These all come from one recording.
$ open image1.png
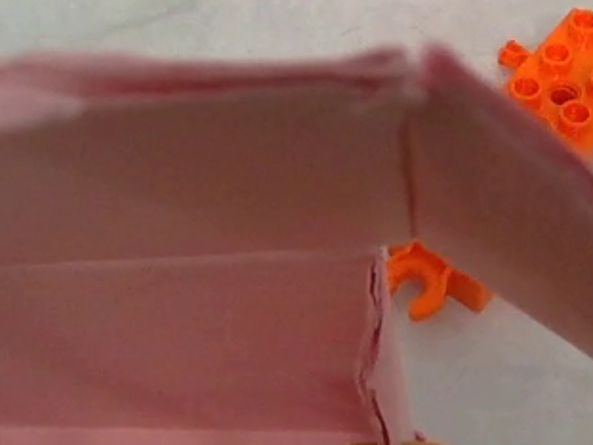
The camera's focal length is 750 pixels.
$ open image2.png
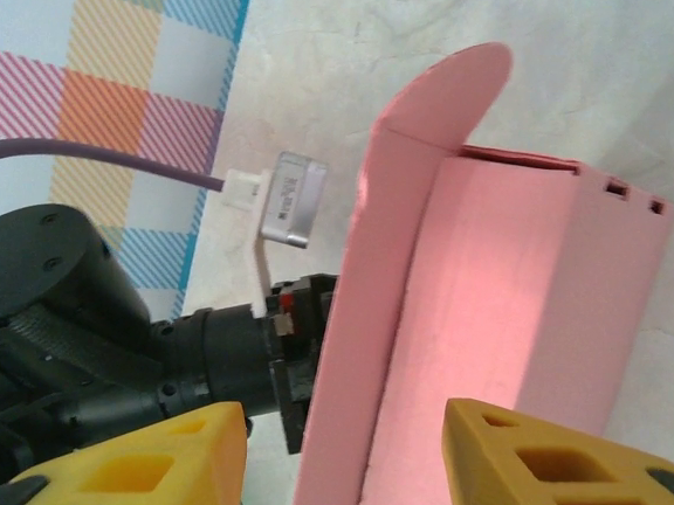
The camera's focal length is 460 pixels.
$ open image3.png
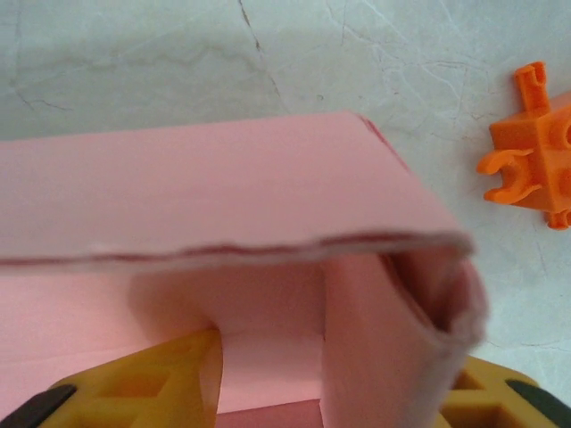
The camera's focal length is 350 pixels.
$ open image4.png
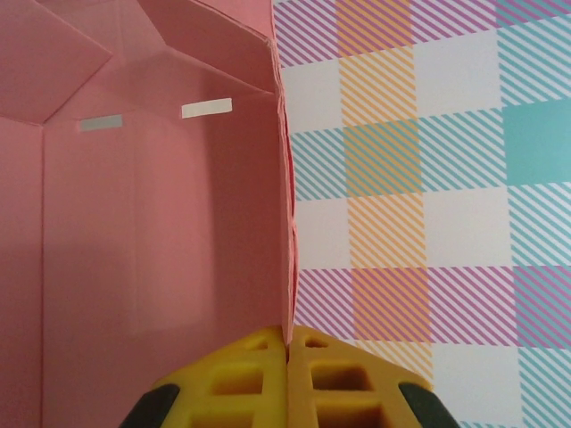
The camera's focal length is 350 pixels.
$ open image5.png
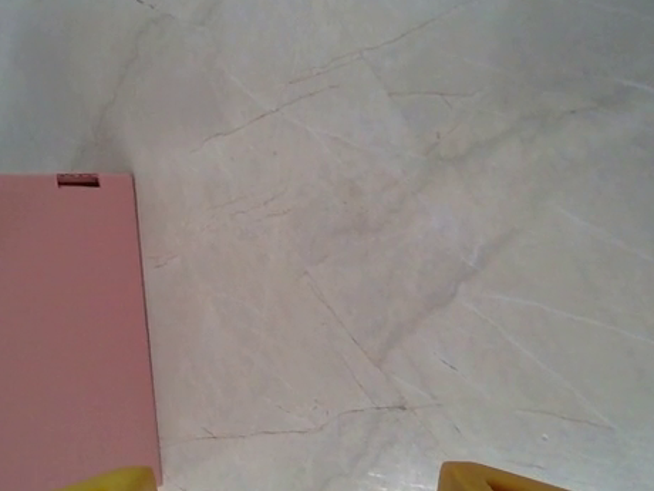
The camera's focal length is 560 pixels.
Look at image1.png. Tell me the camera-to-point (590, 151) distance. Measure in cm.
Point (590, 151) sits about 19.9 cm away.

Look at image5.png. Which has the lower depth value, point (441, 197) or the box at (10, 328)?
The nearer one is point (441, 197).

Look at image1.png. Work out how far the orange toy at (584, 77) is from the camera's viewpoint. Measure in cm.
Maybe 20.8 cm.

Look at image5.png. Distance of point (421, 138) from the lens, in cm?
The camera is 17.6 cm from point (421, 138).

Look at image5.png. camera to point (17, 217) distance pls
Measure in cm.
Somewhere near 20.7 cm.

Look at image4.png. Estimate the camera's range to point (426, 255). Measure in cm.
I'd say 39.6 cm.

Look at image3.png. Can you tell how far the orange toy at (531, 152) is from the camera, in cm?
Looks like 10.9 cm.

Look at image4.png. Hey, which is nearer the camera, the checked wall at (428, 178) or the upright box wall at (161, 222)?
The upright box wall is nearer.

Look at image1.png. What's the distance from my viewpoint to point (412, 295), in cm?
About 20.1 cm from the camera.

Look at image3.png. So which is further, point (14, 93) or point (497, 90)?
Point (497, 90), I'd say.

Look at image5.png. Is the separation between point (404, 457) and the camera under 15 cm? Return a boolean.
false

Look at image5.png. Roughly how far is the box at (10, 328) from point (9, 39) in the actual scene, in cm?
Roughly 18.4 cm in a straight line.

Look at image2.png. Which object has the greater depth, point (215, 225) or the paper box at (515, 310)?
point (215, 225)

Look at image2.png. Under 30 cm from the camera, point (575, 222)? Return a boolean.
true

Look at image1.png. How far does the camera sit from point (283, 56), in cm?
Approximately 25.6 cm.

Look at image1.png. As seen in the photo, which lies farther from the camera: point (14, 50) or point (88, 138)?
The farther one is point (14, 50).

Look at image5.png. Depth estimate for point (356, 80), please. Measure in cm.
Estimated at 18.7 cm.

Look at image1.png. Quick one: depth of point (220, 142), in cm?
Looks like 6.5 cm.

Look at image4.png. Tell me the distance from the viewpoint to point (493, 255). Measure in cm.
Roughly 37.5 cm from the viewpoint.

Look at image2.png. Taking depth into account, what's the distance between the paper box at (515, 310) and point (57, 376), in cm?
Best guess: 16.7 cm.

